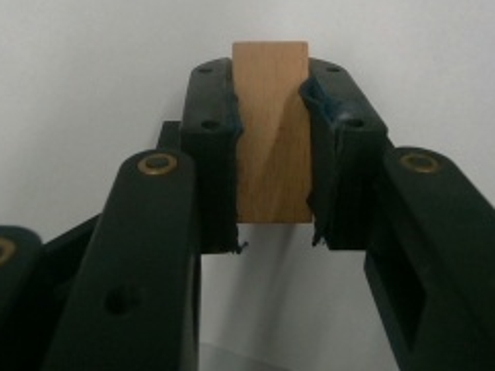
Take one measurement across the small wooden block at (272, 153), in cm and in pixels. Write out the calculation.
Actual size ≈ 3.9 cm
Endpoints: (269, 43), (274, 222)
Apparent size = √((274 - 269)² + (222 - 43)²) = 179 px
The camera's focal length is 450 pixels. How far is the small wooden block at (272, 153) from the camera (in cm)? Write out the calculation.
Depth = focal length · actual size / apparent size = 450 · 3.9 / 179 = 9.8 cm
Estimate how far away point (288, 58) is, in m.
0.097
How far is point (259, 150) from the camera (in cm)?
9.7
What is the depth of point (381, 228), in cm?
8.1
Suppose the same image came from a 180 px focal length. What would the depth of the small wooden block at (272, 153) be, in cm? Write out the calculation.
Depth = focal length · actual size / apparent size = 180 · 3.9 / 179 = 3.9 cm
